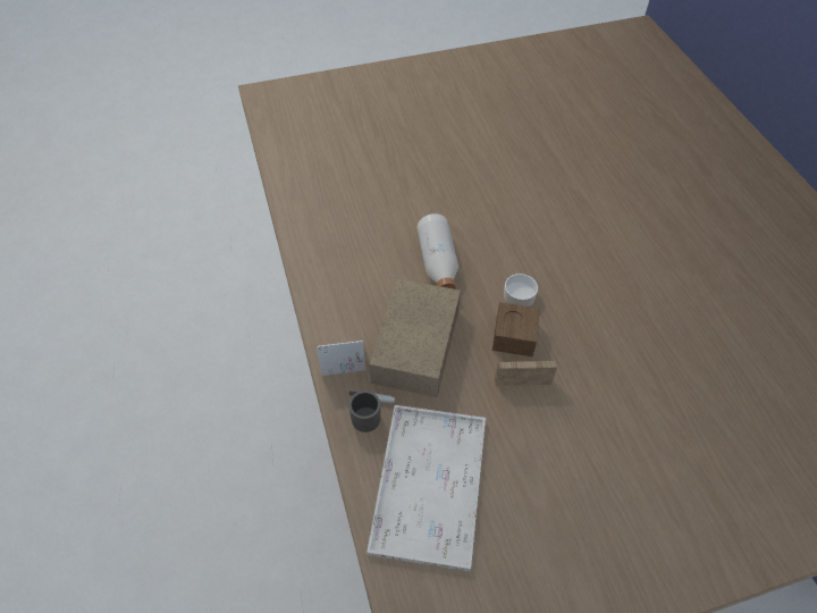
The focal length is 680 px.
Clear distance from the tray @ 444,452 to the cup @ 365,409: 0.017m
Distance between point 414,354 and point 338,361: 0.117m
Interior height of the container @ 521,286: 0.020m
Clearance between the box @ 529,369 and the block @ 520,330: 0.040m
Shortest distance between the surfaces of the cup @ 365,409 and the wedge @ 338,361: 0.062m
